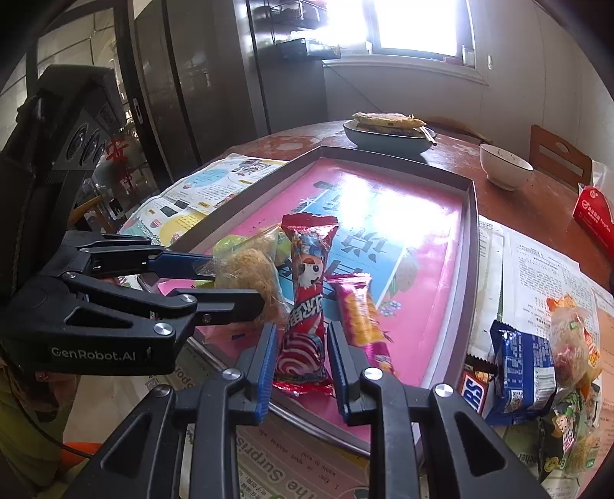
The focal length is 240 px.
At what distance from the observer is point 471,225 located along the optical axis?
0.181m

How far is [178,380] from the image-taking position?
0.138 m

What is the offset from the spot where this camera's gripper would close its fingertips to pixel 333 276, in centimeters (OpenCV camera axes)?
(2.0, -3.0, 4.0)

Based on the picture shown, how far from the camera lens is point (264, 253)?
0.153 metres

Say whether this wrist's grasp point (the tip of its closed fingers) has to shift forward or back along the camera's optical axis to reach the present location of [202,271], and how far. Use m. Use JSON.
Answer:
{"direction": "forward", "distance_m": 0.028}

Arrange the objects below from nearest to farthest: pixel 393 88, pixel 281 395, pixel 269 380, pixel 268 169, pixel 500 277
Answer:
pixel 269 380 < pixel 281 395 < pixel 500 277 < pixel 268 169 < pixel 393 88

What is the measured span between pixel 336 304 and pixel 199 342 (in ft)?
0.329

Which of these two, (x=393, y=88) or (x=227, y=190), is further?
(x=393, y=88)

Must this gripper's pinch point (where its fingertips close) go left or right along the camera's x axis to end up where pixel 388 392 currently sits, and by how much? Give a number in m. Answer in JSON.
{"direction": "right", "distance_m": 0.027}

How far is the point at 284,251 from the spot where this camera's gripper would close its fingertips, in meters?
0.070

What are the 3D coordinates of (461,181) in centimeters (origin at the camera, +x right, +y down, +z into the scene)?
(19.6, -10.8, 23.2)

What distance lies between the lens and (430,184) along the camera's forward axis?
25.9 centimetres

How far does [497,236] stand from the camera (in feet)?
0.668

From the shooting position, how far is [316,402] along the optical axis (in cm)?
11.5

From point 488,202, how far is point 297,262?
1.035 feet

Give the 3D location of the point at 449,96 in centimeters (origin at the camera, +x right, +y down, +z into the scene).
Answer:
(74.7, -88.5, 79.1)

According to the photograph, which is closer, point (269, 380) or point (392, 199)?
point (269, 380)

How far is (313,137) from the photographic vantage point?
517mm

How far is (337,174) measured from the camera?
0.990 ft

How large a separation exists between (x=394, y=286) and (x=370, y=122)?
14.06 inches

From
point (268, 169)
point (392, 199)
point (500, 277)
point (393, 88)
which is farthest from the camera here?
point (393, 88)

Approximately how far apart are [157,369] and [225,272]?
3.14 inches

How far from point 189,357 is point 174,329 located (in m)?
0.098

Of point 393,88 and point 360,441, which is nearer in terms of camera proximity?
point 360,441

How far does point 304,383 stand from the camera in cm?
11.5

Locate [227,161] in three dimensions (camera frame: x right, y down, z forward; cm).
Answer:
(-16.5, -23.1, 44.9)

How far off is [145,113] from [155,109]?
0.125 meters
